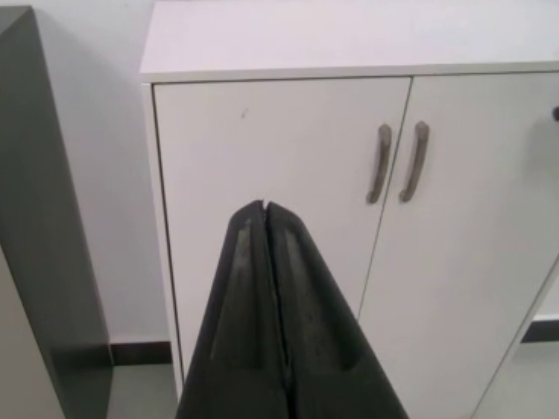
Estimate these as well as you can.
Which would the camera see as farther away: the spot at (488, 274) or the cabinet at (350, 52)?
The spot at (488, 274).

Determine whether the spot at (464, 12) is located at a distance greater than 100cm from the camera. True or false?
False.

From the camera, how far is the spot at (87, 342) in centimetres?
86.6cm.

distance the spot at (205, 234) and the cabinet at (350, 52)
[centimetres]
24.3cm.

How much distance separates the camera from the spot at (205, 234) in centimetres?
57.1cm.

Tell me the distance from the camera to the spot at (520, 140). [centimetres]
56.1cm.

Nearer to camera: the spot at (228, 69), or the spot at (441, 219)?
The spot at (228, 69).

What's the distance between the spot at (441, 219) and the spot at (464, 12) in centimetres?
25.8cm.

